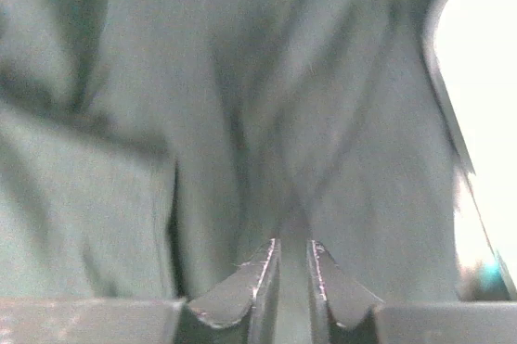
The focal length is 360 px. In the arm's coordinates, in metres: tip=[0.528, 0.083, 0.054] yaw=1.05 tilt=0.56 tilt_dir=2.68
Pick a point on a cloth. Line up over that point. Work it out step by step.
Cloth: pixel (190, 121)
Spot straight below the gripper: (294, 224)
Error right in the picture ≈ -0.045 m
Error up in the picture ≈ 0.048 m
Picture right, in the arm's axes = (cos(yaw), sin(yaw)) = (cos(1.05), sin(1.05)) = (0.498, 0.867)
Picture up, in the arm's axes = (-sin(yaw), cos(yaw)) = (-0.867, 0.498)
Move = error right × picture right + error up × picture up = -0.045 × (0.498, 0.867) + 0.048 × (-0.867, 0.498) = (-0.064, -0.015) m
Target = tip + move = (0.528, 0.083) + (-0.064, -0.015) = (0.464, 0.068) m
Length of the move = √((-0.064)² + (-0.015)²) = 0.066 m
Lined up already (within 0.02 m)? 0.066 ≥ 0.02, so no
